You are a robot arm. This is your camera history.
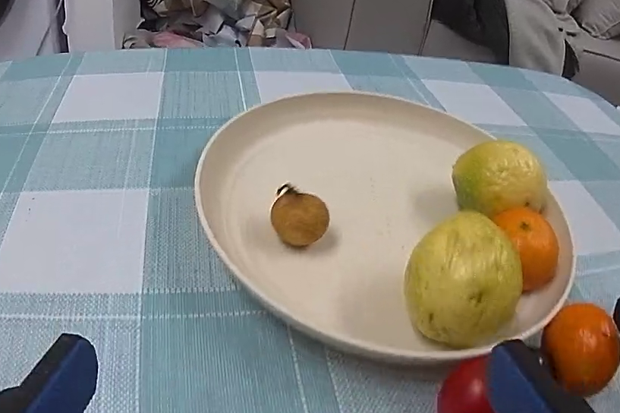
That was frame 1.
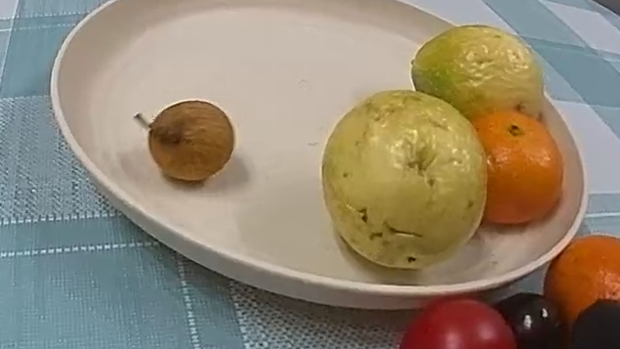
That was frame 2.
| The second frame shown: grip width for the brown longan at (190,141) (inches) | 1.0 |
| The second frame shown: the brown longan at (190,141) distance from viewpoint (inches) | 7.0 |
